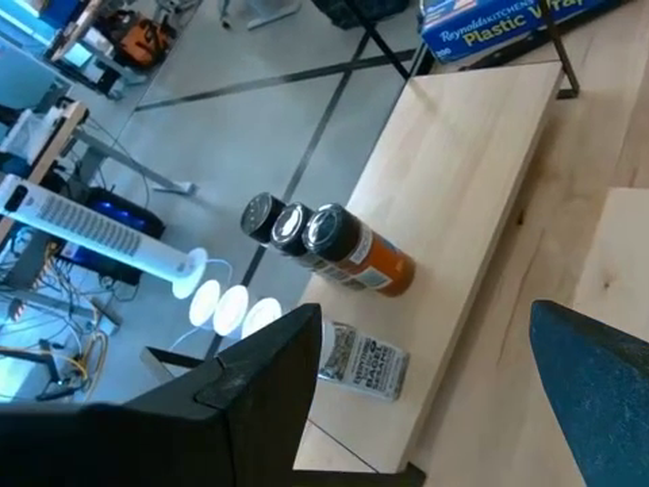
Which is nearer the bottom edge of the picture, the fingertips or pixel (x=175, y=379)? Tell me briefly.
Pixel (x=175, y=379) is closer to the bottom edge than the fingertips.
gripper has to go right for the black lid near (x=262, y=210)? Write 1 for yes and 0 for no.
0
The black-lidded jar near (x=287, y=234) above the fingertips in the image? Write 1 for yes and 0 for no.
1.
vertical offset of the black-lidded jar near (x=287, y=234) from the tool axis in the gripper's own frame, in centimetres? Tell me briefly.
You'd move 6.1 cm down.
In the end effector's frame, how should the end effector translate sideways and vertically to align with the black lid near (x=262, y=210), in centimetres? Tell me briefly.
The gripper should go 11.9 cm left and 4.9 cm down.
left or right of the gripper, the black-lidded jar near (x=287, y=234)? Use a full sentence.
To bring the tool in line with the black-lidded jar near (x=287, y=234), nudge it left.
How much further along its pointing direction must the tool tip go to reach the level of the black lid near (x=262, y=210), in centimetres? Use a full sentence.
Projected onto the approach axis, the distance from the fingertips to the black lid near (x=262, y=210) comes to 28.8 cm.
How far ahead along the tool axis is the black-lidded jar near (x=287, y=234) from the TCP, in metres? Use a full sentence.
Along the tool axis, the black-lidded jar near (x=287, y=234) sits beyond the tool tip by 0.255 m.
